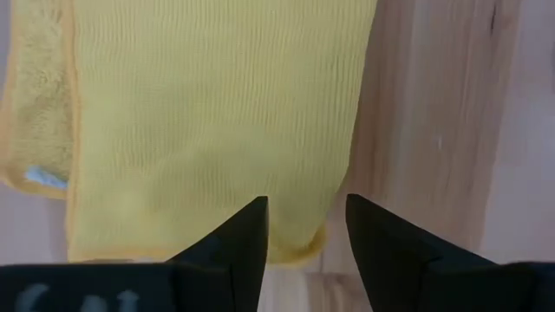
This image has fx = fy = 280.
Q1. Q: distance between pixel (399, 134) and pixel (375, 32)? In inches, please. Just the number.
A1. 2

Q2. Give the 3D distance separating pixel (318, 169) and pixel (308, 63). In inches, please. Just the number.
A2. 2

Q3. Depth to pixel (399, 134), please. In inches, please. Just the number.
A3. 5

